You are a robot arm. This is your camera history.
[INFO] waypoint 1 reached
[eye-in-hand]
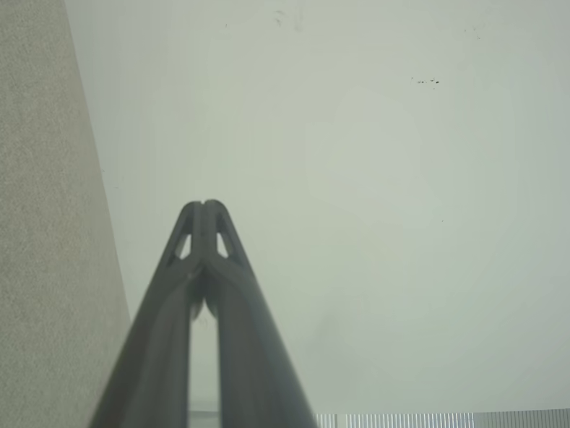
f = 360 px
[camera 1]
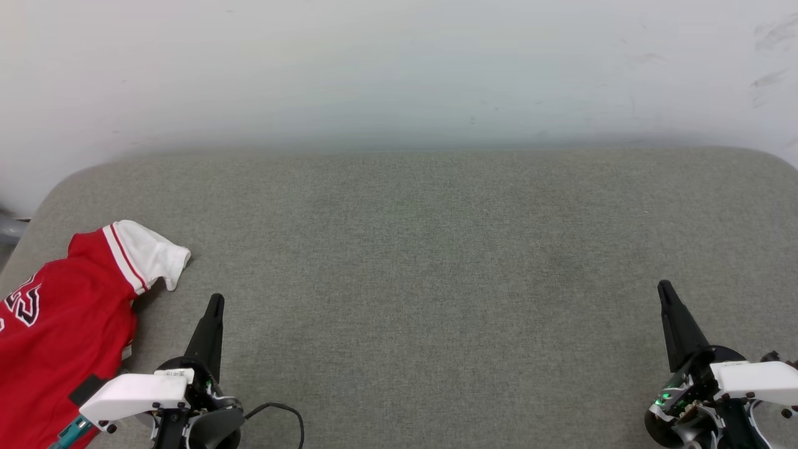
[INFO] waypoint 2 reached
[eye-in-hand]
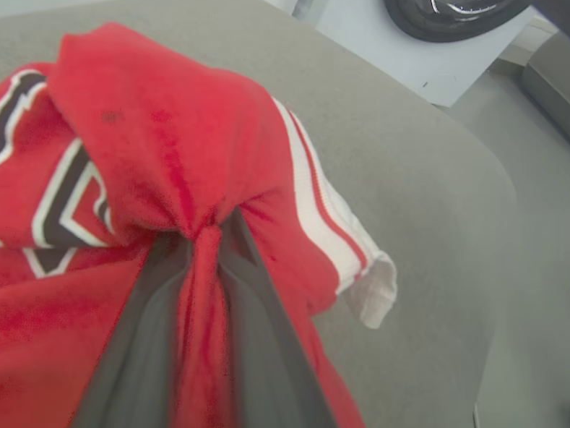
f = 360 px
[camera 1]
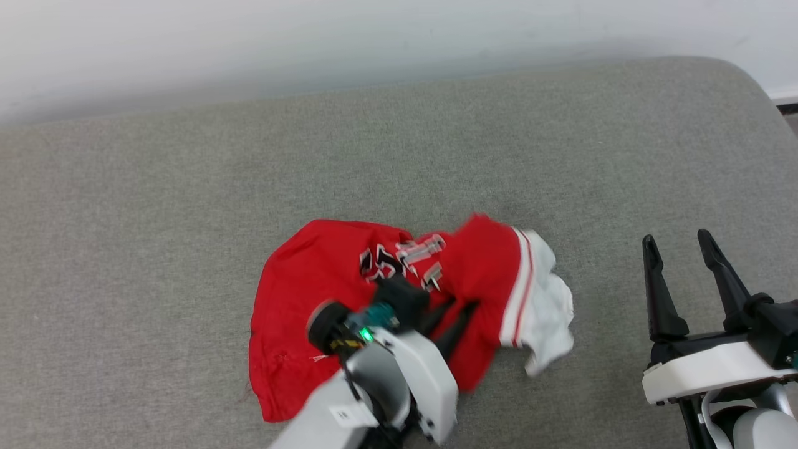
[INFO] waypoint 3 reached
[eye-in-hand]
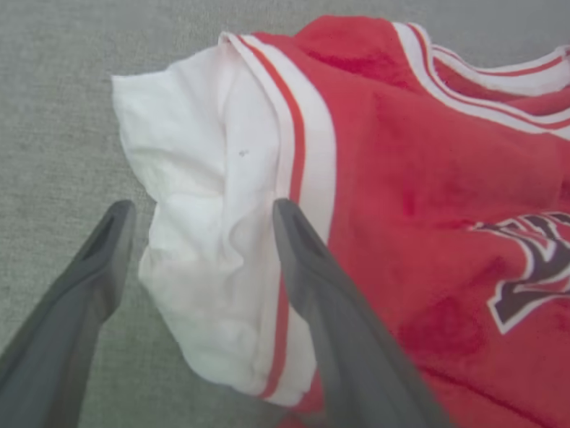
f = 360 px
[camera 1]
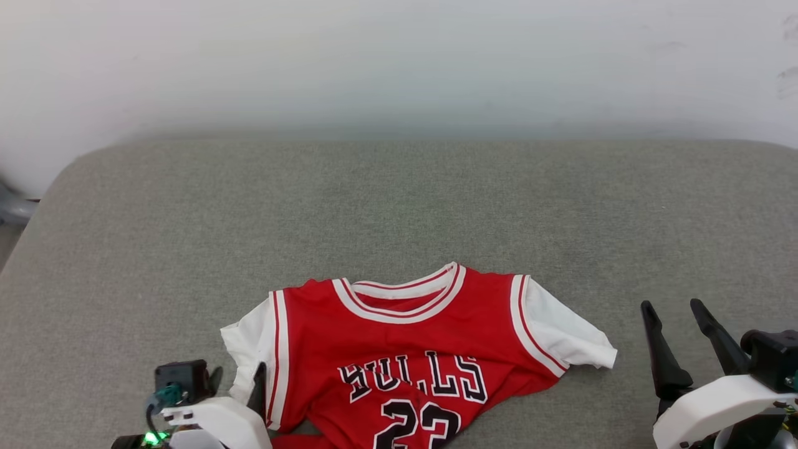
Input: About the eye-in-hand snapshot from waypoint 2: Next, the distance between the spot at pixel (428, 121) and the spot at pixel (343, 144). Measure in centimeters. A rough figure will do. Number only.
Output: 16
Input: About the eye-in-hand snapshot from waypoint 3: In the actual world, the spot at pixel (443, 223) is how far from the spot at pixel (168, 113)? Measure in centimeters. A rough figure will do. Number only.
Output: 11
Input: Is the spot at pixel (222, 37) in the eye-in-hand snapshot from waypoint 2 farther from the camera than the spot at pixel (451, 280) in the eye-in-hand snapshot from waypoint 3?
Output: Yes.
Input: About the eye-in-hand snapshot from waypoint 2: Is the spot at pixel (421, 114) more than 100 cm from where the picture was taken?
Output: No.
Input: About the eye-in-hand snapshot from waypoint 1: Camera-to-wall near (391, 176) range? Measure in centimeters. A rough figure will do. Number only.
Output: 68
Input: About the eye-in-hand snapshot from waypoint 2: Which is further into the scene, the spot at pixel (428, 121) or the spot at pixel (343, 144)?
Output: spot at pixel (428, 121)
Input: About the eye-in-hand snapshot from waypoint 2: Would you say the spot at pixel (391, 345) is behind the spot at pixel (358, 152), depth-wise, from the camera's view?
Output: No.
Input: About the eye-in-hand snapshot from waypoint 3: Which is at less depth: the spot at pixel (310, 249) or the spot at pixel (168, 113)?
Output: spot at pixel (310, 249)
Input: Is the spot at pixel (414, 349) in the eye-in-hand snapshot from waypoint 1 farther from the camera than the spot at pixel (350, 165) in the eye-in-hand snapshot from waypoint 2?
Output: Yes.
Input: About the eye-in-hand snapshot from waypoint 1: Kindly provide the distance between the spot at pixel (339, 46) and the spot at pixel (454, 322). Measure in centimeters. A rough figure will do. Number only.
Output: 70
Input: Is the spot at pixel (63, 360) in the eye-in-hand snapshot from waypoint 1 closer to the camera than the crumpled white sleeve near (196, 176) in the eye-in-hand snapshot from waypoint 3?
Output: No.
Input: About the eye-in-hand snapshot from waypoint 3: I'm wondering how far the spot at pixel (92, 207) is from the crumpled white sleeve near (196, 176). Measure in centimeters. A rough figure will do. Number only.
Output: 5
